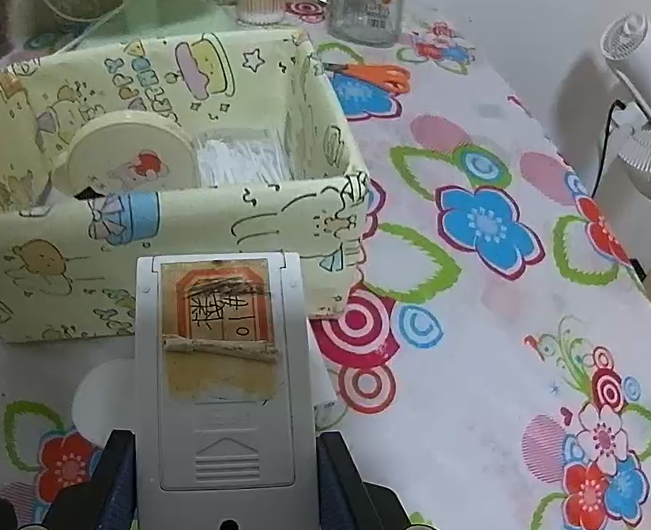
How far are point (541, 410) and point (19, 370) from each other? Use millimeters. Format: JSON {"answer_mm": 286}
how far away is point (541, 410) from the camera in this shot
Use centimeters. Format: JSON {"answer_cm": 24.1}
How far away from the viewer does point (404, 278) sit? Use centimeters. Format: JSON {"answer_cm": 28.5}
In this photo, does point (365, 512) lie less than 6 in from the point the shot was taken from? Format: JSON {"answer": true}
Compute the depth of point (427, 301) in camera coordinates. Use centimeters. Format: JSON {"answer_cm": 27.7}
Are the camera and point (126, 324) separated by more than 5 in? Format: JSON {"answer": true}
